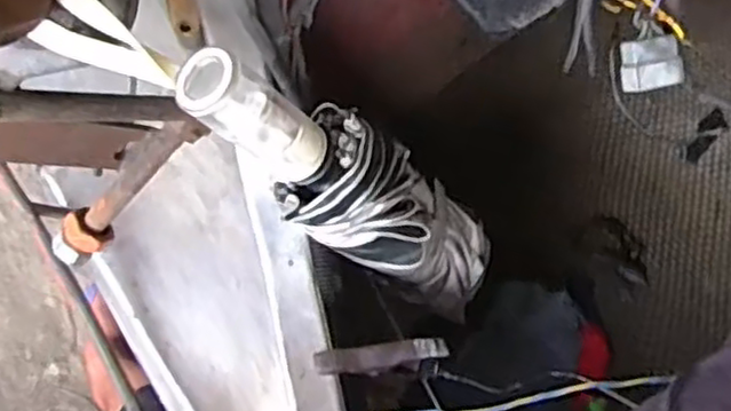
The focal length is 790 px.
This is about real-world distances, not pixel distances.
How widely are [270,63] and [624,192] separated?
1.237ft

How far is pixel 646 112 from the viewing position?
689 millimetres

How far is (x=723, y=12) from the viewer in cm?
75.4

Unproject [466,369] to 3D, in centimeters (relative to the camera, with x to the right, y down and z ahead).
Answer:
(7.4, 12.0, 58.6)

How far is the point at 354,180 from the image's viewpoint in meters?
0.400

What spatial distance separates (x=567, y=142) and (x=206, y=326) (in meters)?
0.349

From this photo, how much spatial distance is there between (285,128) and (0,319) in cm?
104.8

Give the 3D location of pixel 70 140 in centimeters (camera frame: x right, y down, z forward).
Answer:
(-16.8, -3.7, 43.9)

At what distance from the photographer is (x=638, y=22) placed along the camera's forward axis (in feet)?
1.459

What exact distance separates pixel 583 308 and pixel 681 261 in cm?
9.9

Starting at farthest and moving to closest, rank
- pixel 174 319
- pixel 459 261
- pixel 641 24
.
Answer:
pixel 174 319 → pixel 459 261 → pixel 641 24

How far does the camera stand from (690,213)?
2.178 ft

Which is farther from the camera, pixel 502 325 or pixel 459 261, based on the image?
pixel 502 325

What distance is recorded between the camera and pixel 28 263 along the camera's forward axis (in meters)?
1.232

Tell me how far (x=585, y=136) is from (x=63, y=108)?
0.448 meters

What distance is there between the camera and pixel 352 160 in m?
0.395

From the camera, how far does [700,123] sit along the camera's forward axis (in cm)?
69.4

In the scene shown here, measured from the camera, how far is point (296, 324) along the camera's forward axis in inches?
16.27

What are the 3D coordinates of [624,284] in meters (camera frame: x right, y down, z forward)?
(0.205, 0.062, 0.635)

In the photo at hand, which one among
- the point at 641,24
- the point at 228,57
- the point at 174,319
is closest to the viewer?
the point at 228,57

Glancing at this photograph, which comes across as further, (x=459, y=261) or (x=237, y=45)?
(x=459, y=261)

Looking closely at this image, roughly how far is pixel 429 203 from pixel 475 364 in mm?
183
